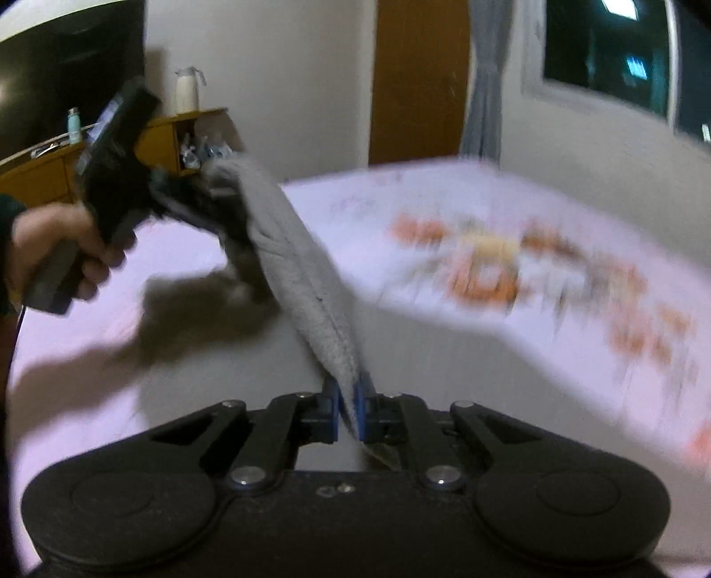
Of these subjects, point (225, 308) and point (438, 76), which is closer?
point (225, 308)

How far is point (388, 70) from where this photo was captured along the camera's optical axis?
6.562 feet

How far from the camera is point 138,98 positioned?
18.5cm

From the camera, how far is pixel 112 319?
0.313 metres

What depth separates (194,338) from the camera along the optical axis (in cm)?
29.6

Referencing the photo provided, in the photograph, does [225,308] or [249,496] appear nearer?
[249,496]

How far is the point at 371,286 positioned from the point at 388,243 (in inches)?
4.58

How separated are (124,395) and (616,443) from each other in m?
0.438

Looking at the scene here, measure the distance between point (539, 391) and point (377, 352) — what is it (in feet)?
0.522

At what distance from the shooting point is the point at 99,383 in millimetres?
237

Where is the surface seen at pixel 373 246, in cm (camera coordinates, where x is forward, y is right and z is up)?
(48.1, 3.5, 8.3)

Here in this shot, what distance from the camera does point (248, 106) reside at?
177.9 cm

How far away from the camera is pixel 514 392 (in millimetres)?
262

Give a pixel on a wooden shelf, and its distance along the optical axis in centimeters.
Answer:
(169,134), 122.7 centimeters

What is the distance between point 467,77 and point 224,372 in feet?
6.978

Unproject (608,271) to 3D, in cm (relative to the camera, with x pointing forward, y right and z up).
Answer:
(46.4, 47.0, 5.7)

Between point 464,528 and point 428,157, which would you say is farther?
point 428,157

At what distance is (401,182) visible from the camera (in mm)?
751
